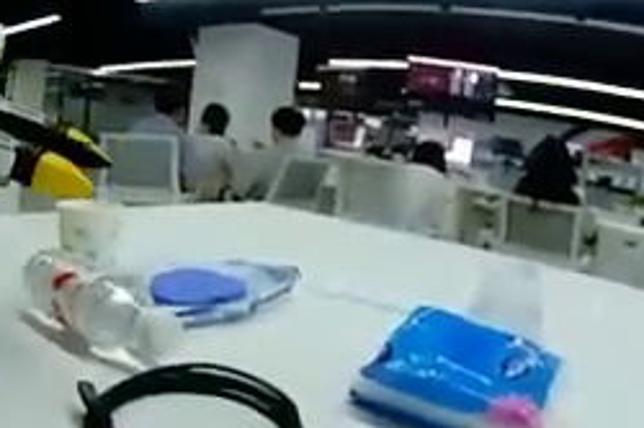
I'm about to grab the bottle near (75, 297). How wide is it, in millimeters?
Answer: 49mm
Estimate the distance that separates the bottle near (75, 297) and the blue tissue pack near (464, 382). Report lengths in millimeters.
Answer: 284mm
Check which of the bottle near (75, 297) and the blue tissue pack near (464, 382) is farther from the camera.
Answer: The bottle
